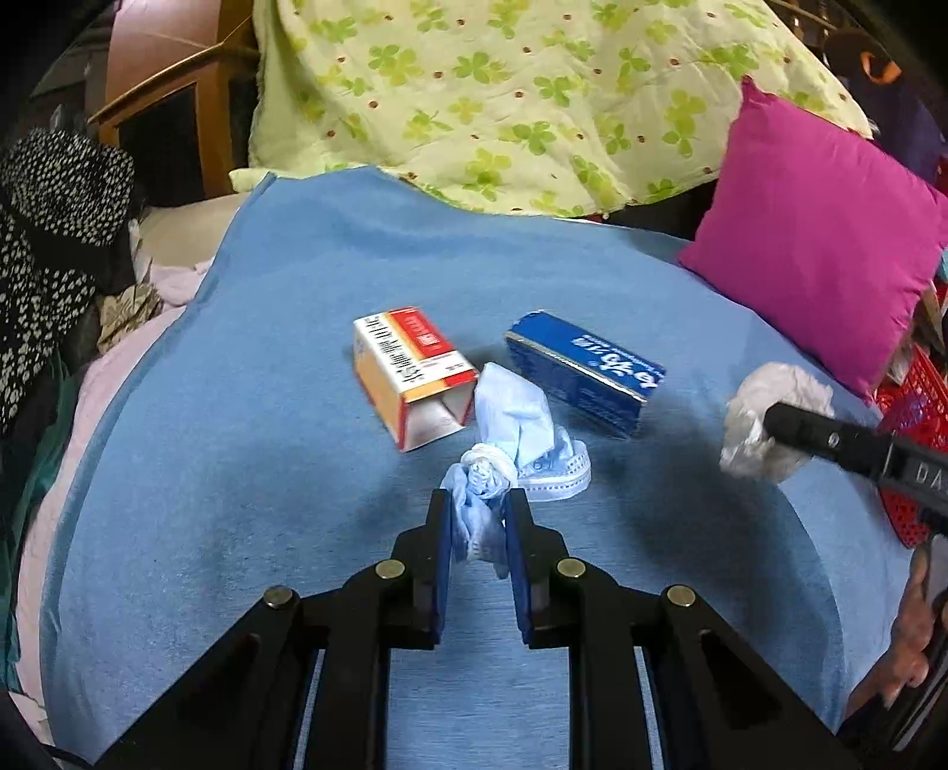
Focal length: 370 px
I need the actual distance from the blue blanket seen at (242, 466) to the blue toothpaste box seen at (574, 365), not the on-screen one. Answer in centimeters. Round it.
21

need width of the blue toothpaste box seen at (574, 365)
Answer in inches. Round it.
2

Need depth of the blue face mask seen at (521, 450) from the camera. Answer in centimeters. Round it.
13

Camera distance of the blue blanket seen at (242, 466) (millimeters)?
191

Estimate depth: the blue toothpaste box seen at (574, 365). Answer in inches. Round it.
8

